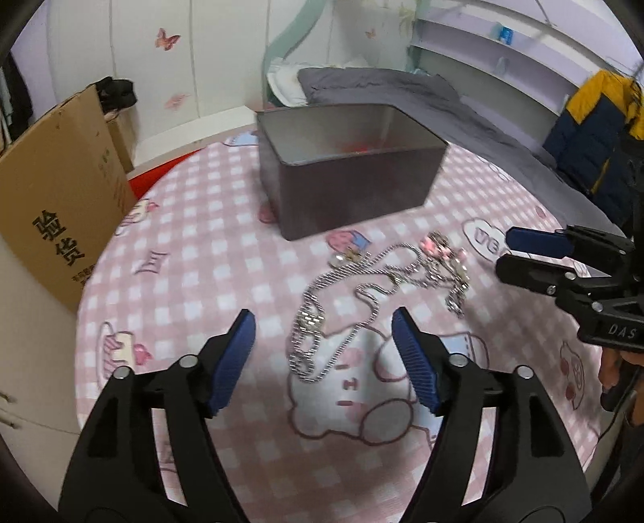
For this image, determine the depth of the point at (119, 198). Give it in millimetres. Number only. 578
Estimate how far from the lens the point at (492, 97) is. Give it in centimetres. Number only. 109.9
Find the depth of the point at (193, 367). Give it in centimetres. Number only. 6.8
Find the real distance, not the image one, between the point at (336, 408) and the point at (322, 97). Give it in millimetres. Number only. 1123
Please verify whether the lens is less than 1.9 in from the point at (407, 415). no
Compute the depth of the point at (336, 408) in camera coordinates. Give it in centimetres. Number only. 11.5
